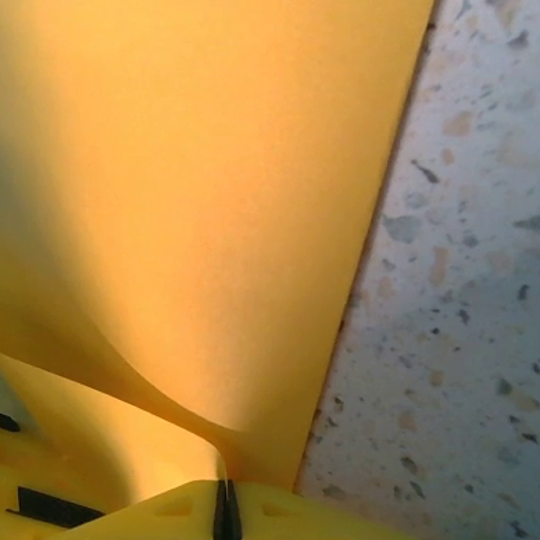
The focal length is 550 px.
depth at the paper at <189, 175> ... 83 millimetres
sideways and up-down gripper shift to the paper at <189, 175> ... left 6 millimetres and up 53 millimetres
